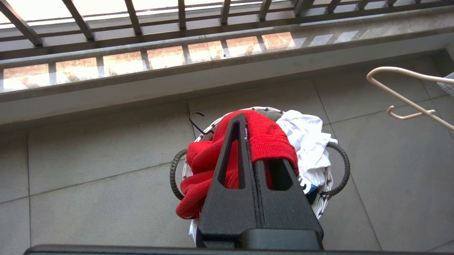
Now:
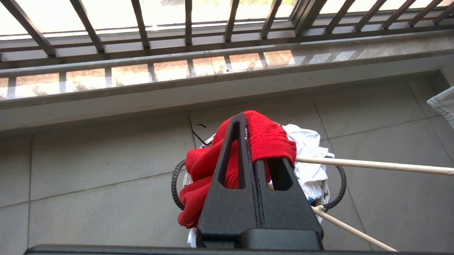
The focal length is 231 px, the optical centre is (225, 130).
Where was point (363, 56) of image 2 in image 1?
[365, 36]
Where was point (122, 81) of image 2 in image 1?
[115, 71]
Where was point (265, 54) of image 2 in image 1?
[263, 36]
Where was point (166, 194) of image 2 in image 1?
[167, 184]
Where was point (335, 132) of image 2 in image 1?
[337, 116]
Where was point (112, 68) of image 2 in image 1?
[104, 57]
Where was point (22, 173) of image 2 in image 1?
[19, 168]
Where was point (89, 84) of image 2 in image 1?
[81, 74]
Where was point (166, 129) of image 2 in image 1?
[164, 118]
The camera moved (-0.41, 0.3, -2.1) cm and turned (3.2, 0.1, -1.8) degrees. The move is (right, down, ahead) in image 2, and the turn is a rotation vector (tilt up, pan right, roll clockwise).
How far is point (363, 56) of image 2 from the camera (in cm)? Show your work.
Same point in image 1: (365, 36)
Lens distortion: small
With the camera's turn undone = (365, 36) rotated by (-3.2, -0.1, 1.8) degrees = (364, 55)
Shift in x = 364 - 363 = 1 px, too small to triangulate
Depth ≈ 87.7 cm
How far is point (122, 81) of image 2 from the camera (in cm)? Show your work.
Same point in image 1: (115, 71)
Lens distortion: small
With the camera's turn undone = (115, 71) rotated by (-3.2, -0.1, 1.8) degrees = (118, 81)
Shift in x = 118 - 122 = -4 px, too small to triangulate
Depth ≈ 69.3 cm
